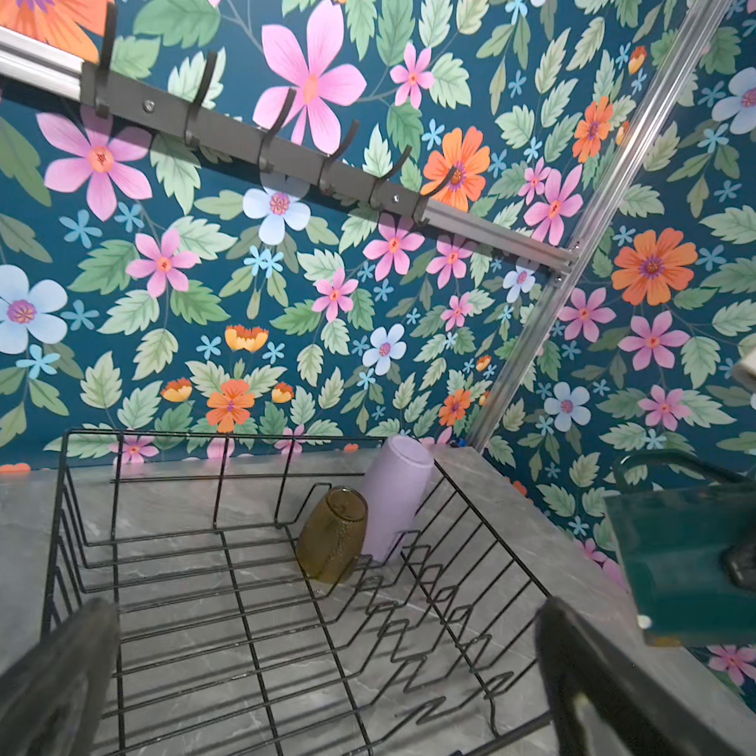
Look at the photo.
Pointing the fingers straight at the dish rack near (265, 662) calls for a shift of 5.6 cm left and 31.7 cm down.
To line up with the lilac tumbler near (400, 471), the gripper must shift right.
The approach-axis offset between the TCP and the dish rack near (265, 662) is 18.8 cm.
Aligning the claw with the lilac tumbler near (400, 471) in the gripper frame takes 8.7 cm right and 21.7 cm down.
